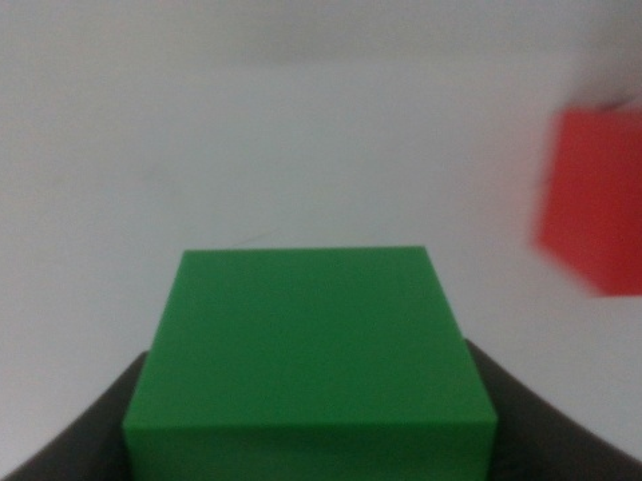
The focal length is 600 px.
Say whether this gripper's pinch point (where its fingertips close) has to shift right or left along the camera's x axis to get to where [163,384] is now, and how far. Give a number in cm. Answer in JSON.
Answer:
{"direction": "left", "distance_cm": 2.3}

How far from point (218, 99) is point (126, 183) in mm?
43

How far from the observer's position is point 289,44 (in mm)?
199

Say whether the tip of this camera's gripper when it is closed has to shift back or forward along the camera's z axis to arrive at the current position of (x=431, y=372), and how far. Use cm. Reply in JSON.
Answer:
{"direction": "back", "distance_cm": 2.0}

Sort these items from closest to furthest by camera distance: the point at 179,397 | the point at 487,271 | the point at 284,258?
1. the point at 179,397
2. the point at 284,258
3. the point at 487,271

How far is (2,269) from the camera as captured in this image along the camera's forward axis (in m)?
0.212

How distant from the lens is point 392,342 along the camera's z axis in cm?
10.6

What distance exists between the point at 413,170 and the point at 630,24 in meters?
0.085

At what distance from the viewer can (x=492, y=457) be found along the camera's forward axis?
0.091 m

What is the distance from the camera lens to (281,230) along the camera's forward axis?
21.7 centimetres

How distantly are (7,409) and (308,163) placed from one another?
0.147 metres

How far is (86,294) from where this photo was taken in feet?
0.712

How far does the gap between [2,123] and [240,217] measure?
84 mm

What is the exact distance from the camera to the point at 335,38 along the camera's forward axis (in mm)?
200

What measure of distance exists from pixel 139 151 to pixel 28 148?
0.037 meters

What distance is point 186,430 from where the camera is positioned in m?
0.084

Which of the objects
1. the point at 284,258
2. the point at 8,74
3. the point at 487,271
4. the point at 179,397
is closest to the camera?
the point at 179,397

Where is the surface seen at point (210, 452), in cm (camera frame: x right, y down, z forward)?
(-1.6, 3.0, 8.5)

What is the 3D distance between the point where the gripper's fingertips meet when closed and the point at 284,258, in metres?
0.032

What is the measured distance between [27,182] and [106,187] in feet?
0.086

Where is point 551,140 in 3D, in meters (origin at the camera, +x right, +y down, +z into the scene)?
(0.079, -0.034, 0.212)

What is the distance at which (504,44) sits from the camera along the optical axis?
0.205m

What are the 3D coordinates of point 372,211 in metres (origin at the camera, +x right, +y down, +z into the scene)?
(0.018, -0.010, 0.218)

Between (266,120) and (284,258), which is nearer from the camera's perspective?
(284,258)

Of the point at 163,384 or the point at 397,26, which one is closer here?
the point at 163,384

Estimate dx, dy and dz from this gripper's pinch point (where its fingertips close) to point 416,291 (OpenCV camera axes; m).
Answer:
(0.020, -0.019, 0.007)

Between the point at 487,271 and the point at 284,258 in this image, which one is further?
the point at 487,271
